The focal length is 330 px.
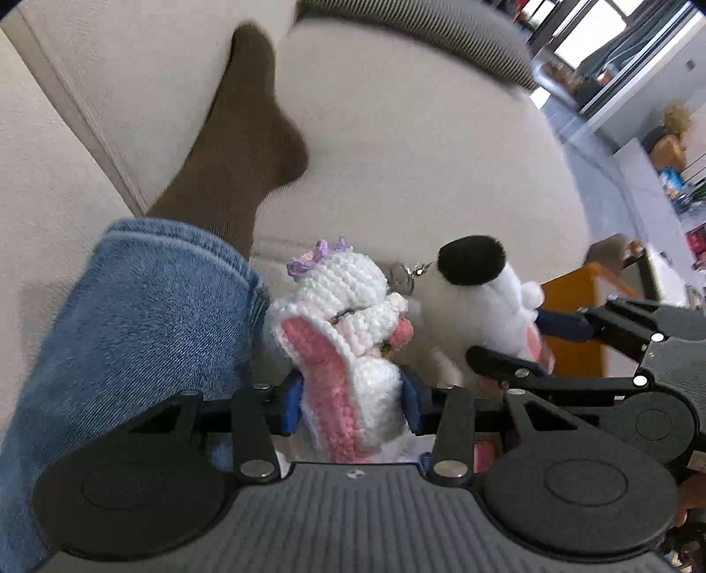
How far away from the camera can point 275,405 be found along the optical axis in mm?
94

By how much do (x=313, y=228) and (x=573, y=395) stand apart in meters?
0.214

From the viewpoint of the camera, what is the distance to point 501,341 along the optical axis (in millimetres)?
150

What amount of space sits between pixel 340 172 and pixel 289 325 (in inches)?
8.04

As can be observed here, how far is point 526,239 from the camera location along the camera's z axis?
0.350m

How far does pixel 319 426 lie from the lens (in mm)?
114

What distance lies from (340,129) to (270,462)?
12.46 inches

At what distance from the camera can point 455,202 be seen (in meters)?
0.320

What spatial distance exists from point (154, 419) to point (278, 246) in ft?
0.595

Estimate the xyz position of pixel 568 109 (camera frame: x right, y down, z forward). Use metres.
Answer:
(1.622, -1.440, 1.851)

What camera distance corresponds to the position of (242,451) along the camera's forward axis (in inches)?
2.62

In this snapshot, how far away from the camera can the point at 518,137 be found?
44.2 centimetres

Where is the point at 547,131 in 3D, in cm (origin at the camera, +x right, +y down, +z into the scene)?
(37.8, -32.9, 51.6)

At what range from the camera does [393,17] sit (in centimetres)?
42.9

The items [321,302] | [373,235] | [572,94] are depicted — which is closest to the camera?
[321,302]

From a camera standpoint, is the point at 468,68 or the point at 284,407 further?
the point at 468,68

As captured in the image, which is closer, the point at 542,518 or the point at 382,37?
the point at 542,518

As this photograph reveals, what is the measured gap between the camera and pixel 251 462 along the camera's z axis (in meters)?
0.063

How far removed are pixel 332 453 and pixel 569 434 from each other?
0.083 meters

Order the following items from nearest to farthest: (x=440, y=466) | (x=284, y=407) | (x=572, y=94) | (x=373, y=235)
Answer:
(x=440, y=466), (x=284, y=407), (x=373, y=235), (x=572, y=94)

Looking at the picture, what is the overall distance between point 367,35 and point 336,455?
1.861ft

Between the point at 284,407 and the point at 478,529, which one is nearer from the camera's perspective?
the point at 478,529

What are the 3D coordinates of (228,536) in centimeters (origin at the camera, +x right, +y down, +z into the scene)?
(-2.1, 4.0, 4.1)
